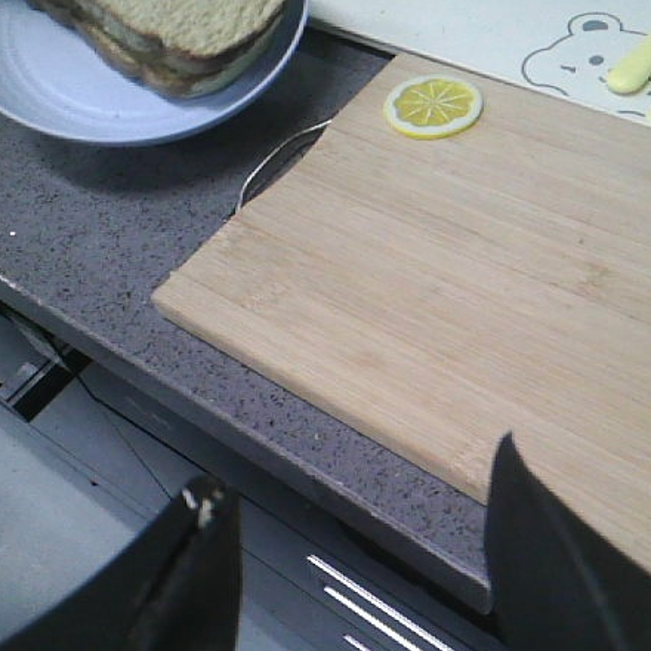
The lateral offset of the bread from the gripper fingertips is 101 mm to the left.
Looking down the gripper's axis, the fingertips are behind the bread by 364 mm.
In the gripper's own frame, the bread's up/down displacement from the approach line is 77 mm up.
